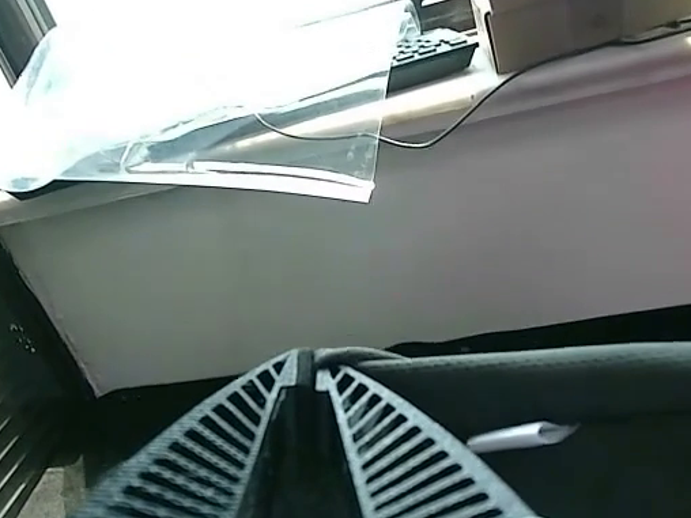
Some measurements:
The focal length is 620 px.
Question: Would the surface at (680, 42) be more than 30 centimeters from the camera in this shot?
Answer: yes

